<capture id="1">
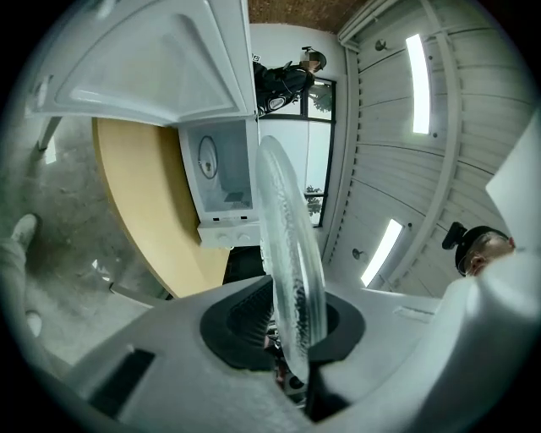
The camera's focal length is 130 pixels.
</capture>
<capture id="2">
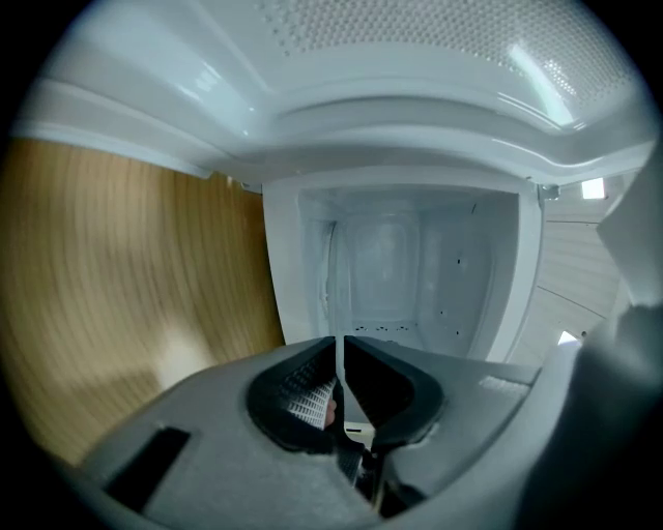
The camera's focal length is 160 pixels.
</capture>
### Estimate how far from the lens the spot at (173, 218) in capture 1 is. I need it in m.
About 0.308 meters

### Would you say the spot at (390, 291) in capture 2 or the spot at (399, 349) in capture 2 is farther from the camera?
The spot at (390, 291) in capture 2

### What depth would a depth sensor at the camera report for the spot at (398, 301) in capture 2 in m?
About 0.299 meters

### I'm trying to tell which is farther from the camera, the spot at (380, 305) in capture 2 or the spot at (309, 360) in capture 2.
The spot at (380, 305) in capture 2

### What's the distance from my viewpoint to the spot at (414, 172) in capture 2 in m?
About 0.080 meters

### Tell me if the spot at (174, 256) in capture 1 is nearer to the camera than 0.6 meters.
Yes

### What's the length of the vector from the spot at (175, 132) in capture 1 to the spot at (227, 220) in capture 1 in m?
About 0.327 meters

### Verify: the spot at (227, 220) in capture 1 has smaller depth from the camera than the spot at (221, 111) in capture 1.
No

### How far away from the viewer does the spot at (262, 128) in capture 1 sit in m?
About 2.027 meters

